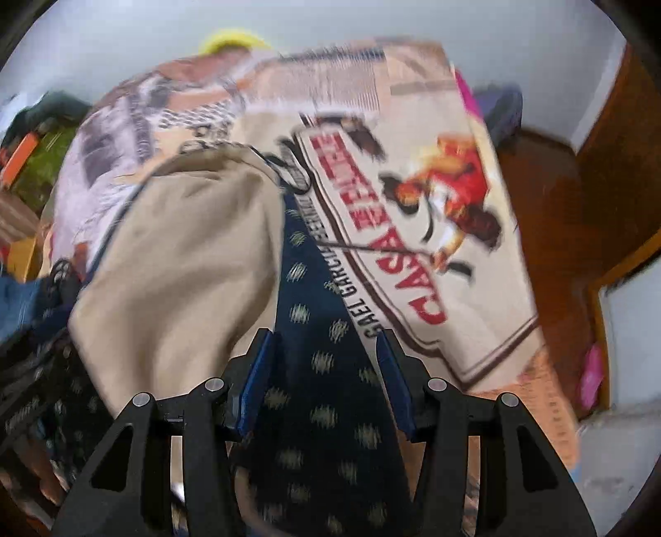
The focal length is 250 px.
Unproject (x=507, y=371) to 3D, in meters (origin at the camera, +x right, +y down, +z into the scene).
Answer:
(0.134, 0.071, 0.139)

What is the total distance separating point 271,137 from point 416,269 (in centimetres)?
22.7

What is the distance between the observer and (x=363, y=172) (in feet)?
0.847

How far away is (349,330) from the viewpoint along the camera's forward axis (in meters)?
0.127

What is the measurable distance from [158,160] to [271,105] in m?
0.171

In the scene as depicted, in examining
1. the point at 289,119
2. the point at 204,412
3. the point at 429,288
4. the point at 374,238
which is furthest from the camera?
the point at 289,119

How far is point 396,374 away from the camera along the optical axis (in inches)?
3.34

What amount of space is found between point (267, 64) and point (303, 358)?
409 millimetres

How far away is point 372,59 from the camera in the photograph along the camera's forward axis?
0.282 meters

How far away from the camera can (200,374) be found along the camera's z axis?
107mm

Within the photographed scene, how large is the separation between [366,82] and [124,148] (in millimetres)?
378

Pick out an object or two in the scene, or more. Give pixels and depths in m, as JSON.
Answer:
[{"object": "purple bag", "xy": [500, 108], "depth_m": 0.690}, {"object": "navy strip", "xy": [322, 351], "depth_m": 0.119}]

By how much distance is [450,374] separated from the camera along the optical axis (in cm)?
13.0

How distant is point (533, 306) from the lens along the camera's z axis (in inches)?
8.00

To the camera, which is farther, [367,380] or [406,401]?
[367,380]

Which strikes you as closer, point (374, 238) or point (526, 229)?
point (374, 238)

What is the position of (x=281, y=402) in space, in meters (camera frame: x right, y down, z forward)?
(-0.019, 0.058, 0.103)

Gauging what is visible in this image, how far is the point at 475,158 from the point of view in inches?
10.71
